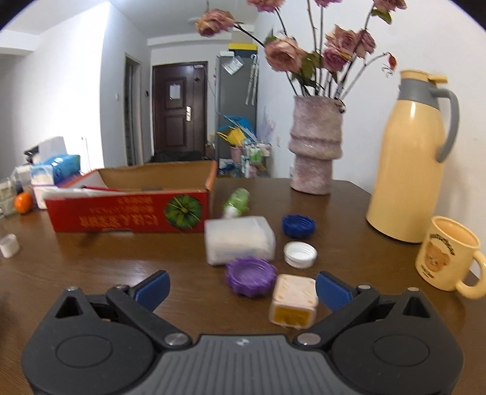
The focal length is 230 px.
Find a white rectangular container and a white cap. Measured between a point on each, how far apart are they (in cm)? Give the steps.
White rectangular container: pixel (238, 240), depth ≈ 26.8 cm
White cap: pixel (300, 254), depth ≈ 27.7 cm
Offset in the image plane ≈ 7.9 cm
Depth offset = 27.7 − 26.8 = 0.9 cm
Distance = √(offset in the image plane² + depth offset²) = √(7.9² + 0.9²) = 8.0 cm
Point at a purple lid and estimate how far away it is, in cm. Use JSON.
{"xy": [250, 275], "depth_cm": 23.3}
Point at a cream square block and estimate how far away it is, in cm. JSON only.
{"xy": [293, 301], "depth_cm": 18.3}
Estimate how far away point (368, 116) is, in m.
0.630
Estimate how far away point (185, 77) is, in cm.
377.0
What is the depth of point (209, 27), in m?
0.292
